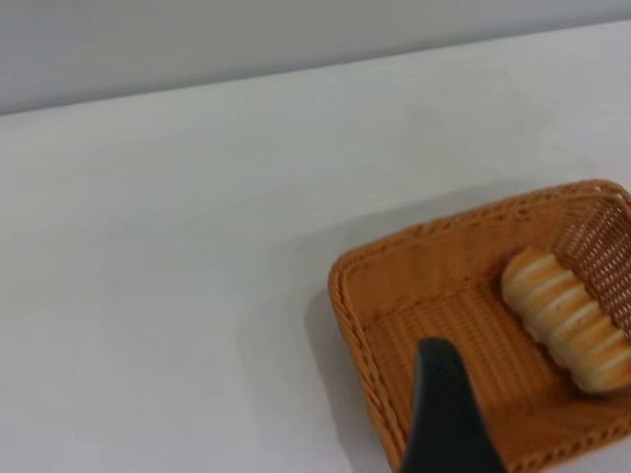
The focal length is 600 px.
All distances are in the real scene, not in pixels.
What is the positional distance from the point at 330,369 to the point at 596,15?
597 mm

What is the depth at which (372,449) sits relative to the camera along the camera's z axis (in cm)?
50.0

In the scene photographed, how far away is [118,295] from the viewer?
0.535 m

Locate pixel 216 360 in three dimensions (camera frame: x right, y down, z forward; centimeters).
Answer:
(-9.1, 10.0, 51.9)

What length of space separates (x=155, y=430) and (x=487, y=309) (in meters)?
0.307

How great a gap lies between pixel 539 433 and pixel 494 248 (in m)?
0.163

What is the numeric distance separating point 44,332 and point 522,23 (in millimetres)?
648

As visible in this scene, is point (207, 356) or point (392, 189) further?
point (392, 189)

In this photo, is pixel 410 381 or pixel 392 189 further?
pixel 392 189

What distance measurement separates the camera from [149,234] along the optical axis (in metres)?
0.566

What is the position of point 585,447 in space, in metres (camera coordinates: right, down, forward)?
(0.186, 0.145, 0.432)

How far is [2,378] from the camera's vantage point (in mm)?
491

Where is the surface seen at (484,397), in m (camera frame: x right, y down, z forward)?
(0.138, 0.132, 0.518)

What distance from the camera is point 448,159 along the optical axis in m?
0.651

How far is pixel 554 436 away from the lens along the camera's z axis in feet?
1.483

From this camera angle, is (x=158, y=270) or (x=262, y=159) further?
(x=262, y=159)

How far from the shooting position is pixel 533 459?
42.2 centimetres

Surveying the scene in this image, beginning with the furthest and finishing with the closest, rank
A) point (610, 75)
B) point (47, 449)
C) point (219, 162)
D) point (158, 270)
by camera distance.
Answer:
point (610, 75) > point (219, 162) > point (158, 270) > point (47, 449)

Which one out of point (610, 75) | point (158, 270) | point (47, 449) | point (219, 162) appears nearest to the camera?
point (47, 449)

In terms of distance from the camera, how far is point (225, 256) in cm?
56.5

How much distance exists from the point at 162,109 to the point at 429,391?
58.7 centimetres

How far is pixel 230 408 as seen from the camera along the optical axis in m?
0.502

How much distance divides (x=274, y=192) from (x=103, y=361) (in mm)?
224
